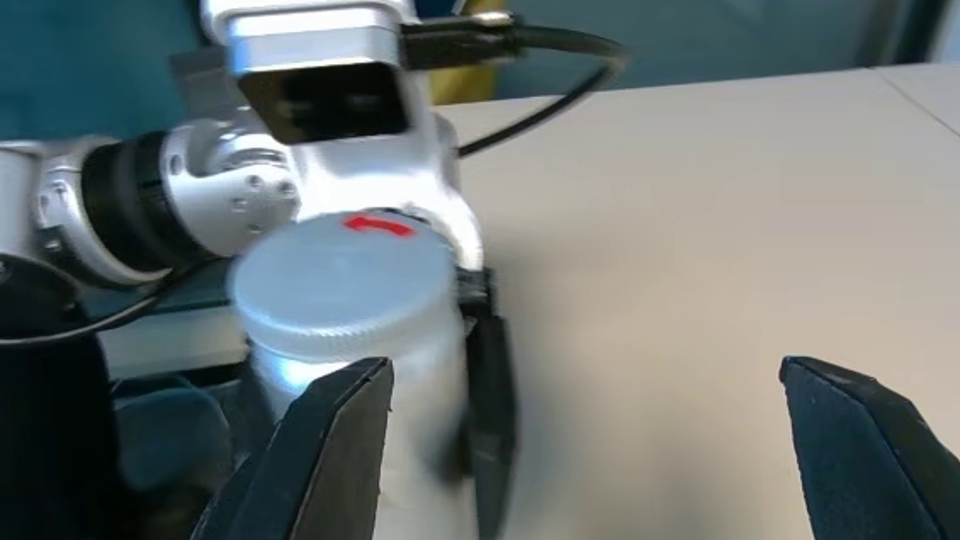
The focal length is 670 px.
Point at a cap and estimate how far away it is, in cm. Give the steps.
Position in the image: (337, 287)
Edge pixels: (232, 297), (454, 277)
Apparent size = √((454 - 232)² + (297 - 277)²) = 223 px
True size ≈ 5.2 cm
Distance from the camera = focal length · true size / apparent size = 670 · 5.2 / 223 = 15.6 cm
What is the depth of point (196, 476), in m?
1.25
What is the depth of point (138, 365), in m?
1.25
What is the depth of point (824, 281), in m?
0.47
